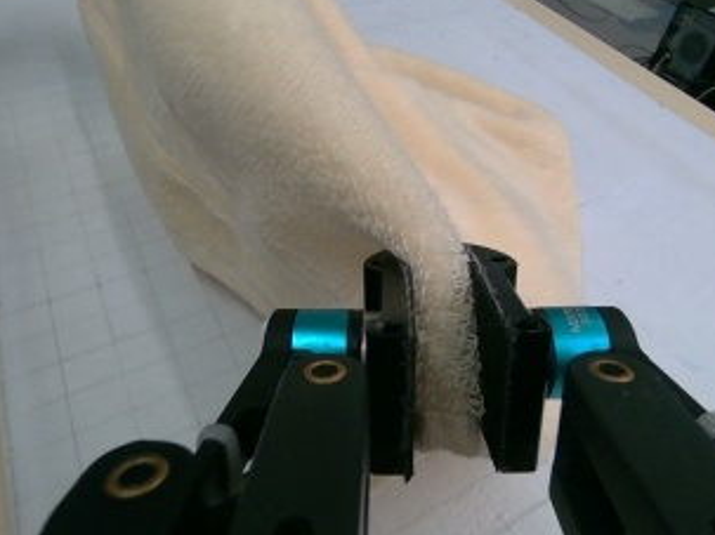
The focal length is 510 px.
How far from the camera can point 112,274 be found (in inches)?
10.92

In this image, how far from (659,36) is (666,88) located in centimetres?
195.7

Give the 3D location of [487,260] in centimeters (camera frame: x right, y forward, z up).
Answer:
(2.8, 10.7, 0.1)

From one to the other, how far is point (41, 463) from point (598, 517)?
0.223 metres

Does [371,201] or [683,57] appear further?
[683,57]

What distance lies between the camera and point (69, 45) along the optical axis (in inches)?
17.08

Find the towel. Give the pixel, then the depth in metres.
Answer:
(270, 142), 0.148 metres

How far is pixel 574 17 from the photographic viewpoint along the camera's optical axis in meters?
2.098

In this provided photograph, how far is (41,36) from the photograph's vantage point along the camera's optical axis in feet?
1.449

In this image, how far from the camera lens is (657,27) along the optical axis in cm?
207.8

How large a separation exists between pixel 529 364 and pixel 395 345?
0.82 inches

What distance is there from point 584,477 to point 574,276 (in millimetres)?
237

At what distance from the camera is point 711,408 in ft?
0.790

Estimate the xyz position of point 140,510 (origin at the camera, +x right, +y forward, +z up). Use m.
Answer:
(-0.021, 0.050, -0.024)

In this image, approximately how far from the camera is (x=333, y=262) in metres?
0.156

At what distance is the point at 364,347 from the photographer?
0.082 metres

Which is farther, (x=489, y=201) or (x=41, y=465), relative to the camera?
(x=489, y=201)

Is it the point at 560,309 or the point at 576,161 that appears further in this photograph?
the point at 576,161
